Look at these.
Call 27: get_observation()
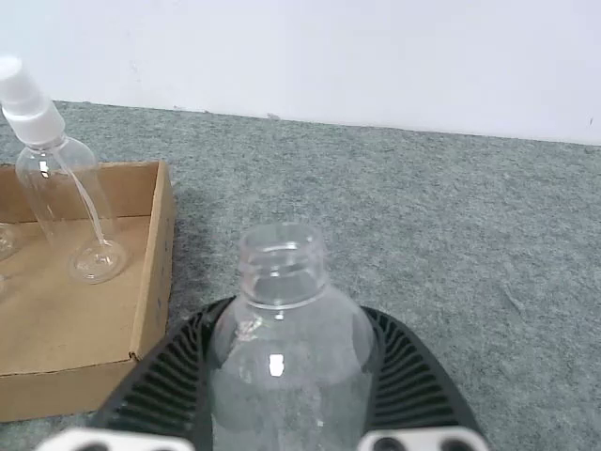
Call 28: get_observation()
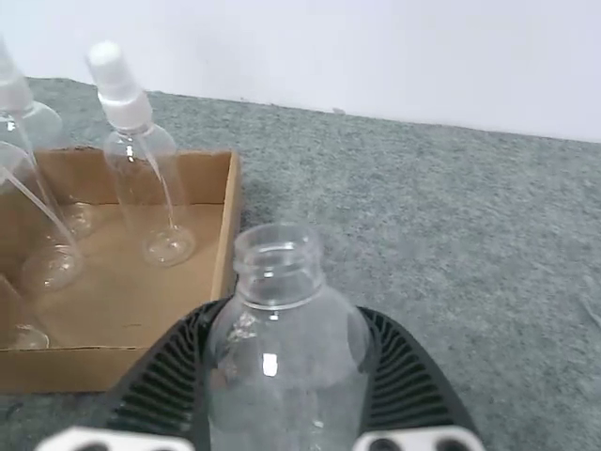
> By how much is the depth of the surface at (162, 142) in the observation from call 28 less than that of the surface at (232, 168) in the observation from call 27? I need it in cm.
12.6 cm
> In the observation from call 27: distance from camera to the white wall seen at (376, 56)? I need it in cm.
about 35.7 cm
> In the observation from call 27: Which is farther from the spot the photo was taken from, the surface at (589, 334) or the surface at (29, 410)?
the surface at (589, 334)
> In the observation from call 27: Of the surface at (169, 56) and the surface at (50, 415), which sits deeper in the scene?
the surface at (169, 56)
